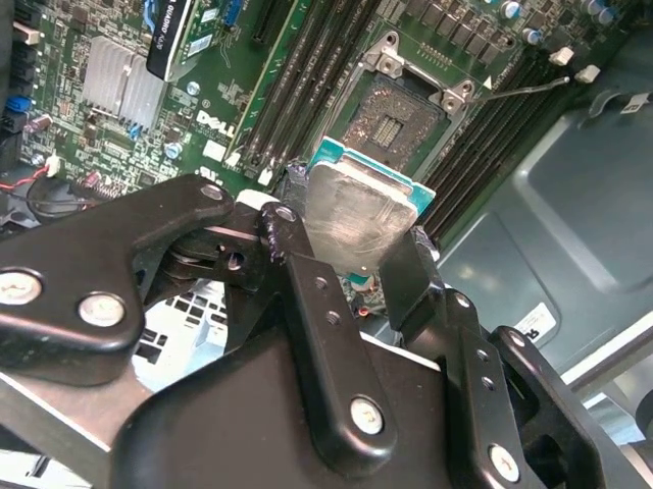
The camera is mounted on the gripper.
### Give the depth of the surface at (165,40) relative to the camera.
About 17.4 cm.

### Check: the surface at (286,347) nearer than 3.7 cm to camera?
No.

### Relative to the camera, is the surface at (438,275) nearer than the surface at (347,74)?
Yes.

